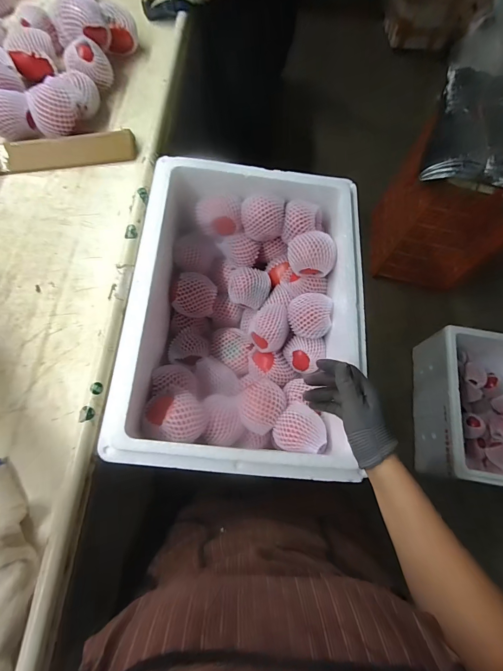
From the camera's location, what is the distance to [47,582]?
0.357m

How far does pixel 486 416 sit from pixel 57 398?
1376 millimetres

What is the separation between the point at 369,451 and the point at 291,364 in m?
0.274

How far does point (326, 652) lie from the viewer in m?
0.204

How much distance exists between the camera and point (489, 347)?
1212mm

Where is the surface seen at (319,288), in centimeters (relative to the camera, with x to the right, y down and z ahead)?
(13.1, -8.9, 61.2)

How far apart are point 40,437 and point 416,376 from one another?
4.253 feet

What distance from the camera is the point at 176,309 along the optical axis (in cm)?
63.9

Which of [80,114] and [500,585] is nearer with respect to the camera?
[80,114]

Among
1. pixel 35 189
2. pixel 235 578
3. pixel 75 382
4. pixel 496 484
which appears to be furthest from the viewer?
pixel 496 484

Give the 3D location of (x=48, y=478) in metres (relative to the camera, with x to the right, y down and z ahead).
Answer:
(-0.260, 0.183, 0.411)

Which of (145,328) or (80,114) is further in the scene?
(80,114)

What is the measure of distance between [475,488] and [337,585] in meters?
1.253

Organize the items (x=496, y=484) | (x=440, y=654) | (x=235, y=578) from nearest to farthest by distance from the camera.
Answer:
(x=440, y=654), (x=235, y=578), (x=496, y=484)

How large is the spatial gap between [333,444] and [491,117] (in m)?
1.234

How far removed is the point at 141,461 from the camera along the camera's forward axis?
41.9cm

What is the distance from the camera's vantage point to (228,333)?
64.7 centimetres

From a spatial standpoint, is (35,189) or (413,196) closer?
(35,189)

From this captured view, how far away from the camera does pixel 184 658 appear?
19.3 cm

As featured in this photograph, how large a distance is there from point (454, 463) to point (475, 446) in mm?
258

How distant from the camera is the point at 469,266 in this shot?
1.379 metres

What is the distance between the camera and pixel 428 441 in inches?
45.54

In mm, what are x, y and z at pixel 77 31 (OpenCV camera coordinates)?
(-333, -580, 612)
